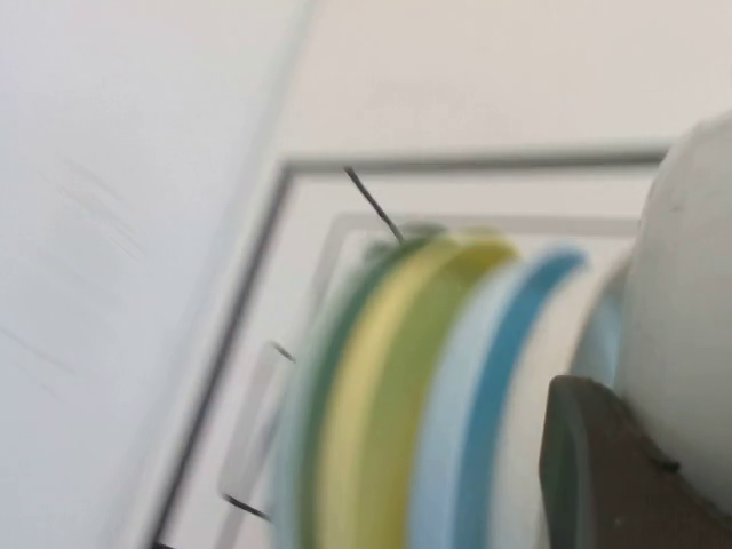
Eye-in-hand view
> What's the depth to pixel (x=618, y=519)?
around 74 mm
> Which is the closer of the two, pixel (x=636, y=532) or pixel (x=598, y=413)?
pixel (x=636, y=532)
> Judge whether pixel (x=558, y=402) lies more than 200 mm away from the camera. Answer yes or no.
no
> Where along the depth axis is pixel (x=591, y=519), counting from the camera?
around 74 mm
